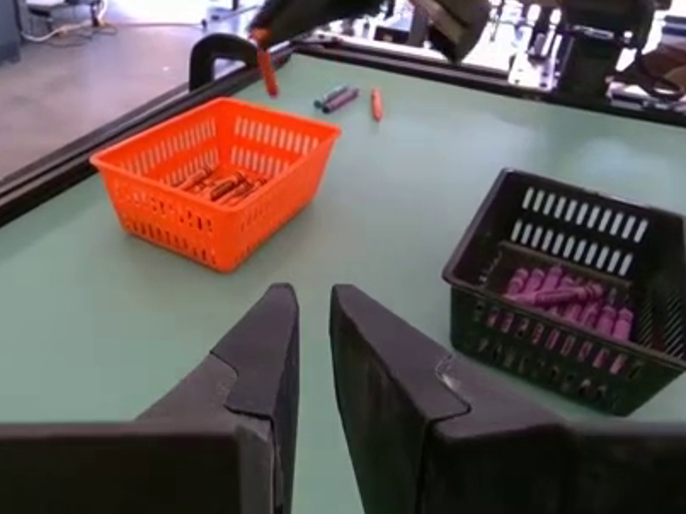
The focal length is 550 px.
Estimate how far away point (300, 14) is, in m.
0.312
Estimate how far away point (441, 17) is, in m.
0.302
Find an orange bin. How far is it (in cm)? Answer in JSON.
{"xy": [254, 142], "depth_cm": 46.3}
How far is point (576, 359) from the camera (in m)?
0.271
